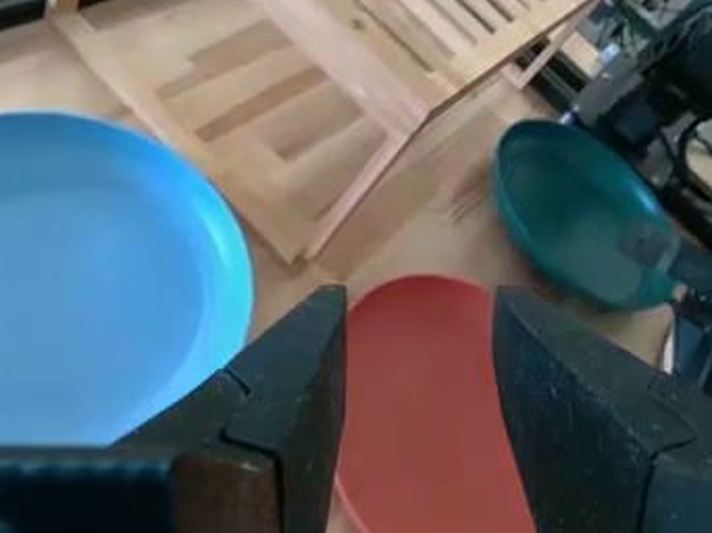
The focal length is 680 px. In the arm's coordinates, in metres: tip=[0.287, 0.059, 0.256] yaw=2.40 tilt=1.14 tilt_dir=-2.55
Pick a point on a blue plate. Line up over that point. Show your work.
Blue plate: pixel (38, 273)
Spot straight below the gripper: below the picture
Offset right in the picture: about -0.079 m
Offset up in the picture: about 0.153 m
Picture right, in the arm's axes = (cos(yaw), sin(yaw)) = (cos(2.40), sin(2.40)) = (-0.737, 0.675)
Picture up, in the arm's axes = (-sin(yaw), cos(yaw)) = (-0.675, -0.737)
Move = offset right * picture right + offset up * picture up = -0.079 * (-0.737, 0.675) + 0.153 * (-0.675, -0.737) = (-0.045, -0.166) m
New position = tip + move = (0.287, 0.059) + (-0.045, -0.166) = (0.242, -0.107) m
Distance to move = sqrt((-0.045)^2 + (-0.166)^2) = 0.172 m
Lined up already (within 0.02 m)? 0.172 >= 0.02, so no
